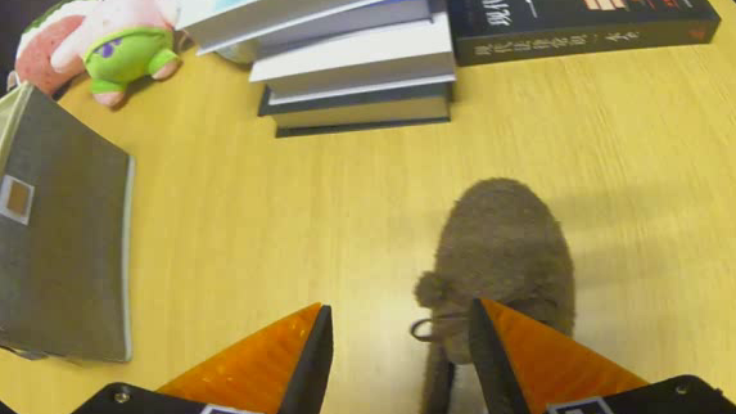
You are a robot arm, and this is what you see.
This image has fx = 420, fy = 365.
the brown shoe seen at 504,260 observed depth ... 21.4 cm
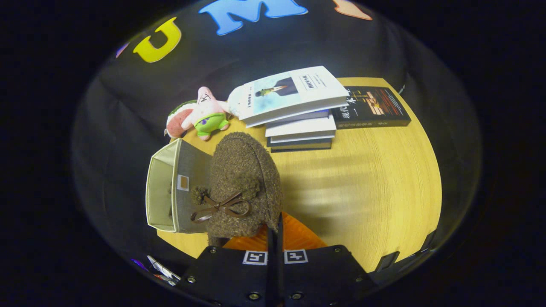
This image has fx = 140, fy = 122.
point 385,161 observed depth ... 28.0 cm
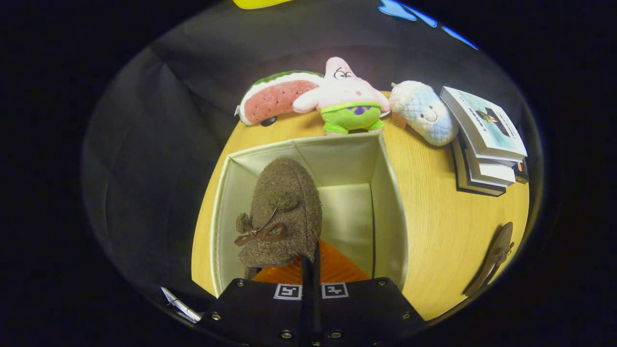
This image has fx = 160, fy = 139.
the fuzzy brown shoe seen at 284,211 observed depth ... 12.3 cm
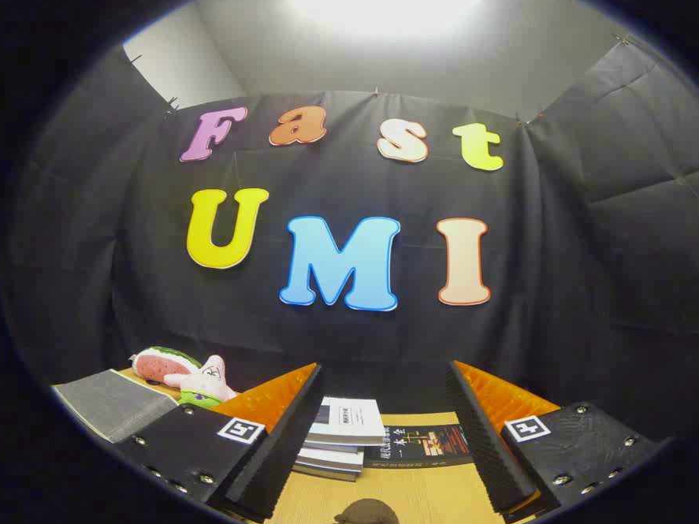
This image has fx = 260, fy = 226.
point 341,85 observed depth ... 93.4 cm
